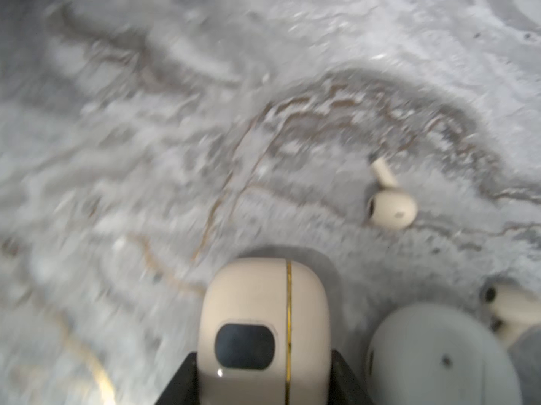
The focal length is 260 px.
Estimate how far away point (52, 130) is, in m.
0.117
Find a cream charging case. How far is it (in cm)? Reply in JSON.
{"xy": [264, 348], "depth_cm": 7.8}
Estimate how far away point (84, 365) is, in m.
0.097
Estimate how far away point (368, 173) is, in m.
0.119
